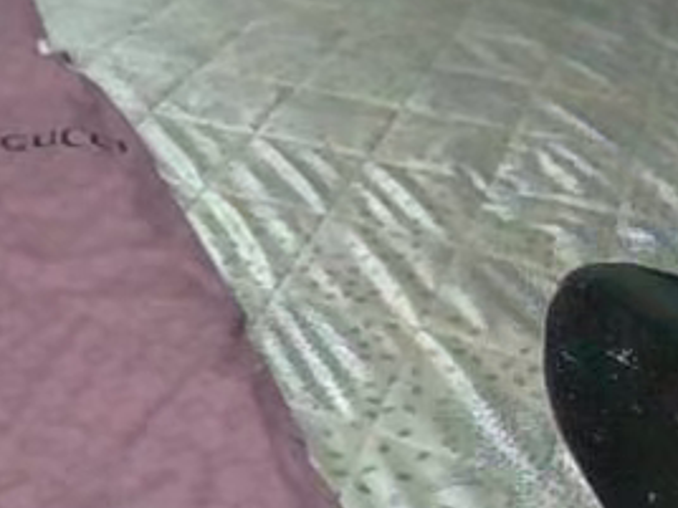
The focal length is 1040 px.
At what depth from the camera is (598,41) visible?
107.0cm

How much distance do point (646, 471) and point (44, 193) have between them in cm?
66.8

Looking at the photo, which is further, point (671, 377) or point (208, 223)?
point (208, 223)

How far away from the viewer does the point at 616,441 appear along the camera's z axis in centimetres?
9.5

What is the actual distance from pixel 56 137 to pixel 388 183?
0.849 ft

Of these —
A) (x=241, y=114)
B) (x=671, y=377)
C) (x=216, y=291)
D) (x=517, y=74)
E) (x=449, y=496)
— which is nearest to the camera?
(x=671, y=377)

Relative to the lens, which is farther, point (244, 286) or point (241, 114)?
point (241, 114)

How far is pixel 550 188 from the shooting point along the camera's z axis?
0.833 meters

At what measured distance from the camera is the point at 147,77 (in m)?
0.923

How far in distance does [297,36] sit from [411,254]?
0.360m

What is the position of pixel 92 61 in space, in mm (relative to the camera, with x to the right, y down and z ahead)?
(-231, -180, 937)

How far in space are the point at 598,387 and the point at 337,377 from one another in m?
0.539

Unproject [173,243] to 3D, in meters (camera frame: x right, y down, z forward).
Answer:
(-0.113, -0.007, 0.688)

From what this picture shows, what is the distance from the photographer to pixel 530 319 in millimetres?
696

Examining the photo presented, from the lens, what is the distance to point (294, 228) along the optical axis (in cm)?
75.2

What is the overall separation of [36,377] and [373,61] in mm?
528

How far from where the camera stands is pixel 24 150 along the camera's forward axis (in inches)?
29.77

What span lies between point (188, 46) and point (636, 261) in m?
0.458

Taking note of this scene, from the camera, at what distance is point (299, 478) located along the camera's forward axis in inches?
20.93

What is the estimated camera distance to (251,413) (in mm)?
552

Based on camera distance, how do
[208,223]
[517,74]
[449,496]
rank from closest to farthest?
[449,496], [208,223], [517,74]

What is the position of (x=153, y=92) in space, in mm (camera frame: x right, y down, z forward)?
(-165, -143, 897)

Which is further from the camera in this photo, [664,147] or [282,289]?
[664,147]
